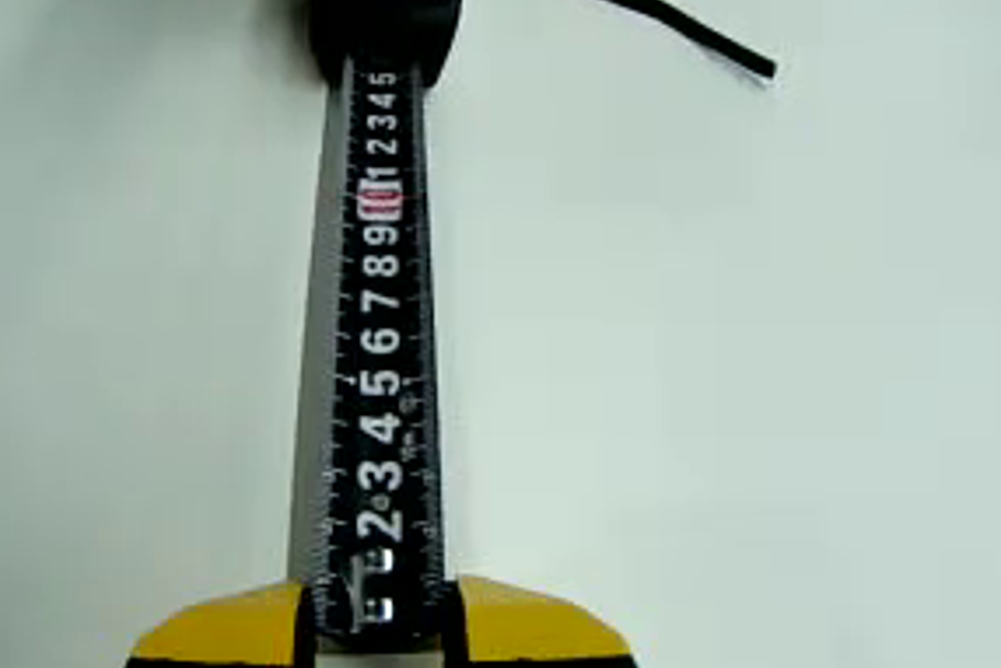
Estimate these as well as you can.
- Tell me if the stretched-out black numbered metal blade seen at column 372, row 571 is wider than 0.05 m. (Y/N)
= N
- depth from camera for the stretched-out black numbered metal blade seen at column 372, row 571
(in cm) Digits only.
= 12.3
